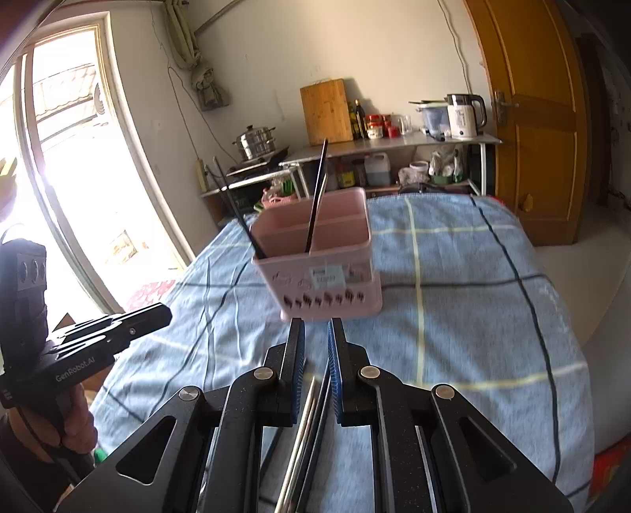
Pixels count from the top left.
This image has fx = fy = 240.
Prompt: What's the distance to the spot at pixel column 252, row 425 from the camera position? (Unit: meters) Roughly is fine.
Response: around 0.06 meters

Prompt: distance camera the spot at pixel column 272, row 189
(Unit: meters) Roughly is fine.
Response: around 1.44 meters

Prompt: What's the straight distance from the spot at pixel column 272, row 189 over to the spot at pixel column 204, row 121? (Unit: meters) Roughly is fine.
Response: around 0.80 meters

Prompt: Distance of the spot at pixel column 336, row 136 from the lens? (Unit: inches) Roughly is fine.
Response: around 56 inches

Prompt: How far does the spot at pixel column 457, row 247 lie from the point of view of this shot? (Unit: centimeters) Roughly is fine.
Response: around 36 centimeters

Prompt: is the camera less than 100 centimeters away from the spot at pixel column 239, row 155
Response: no

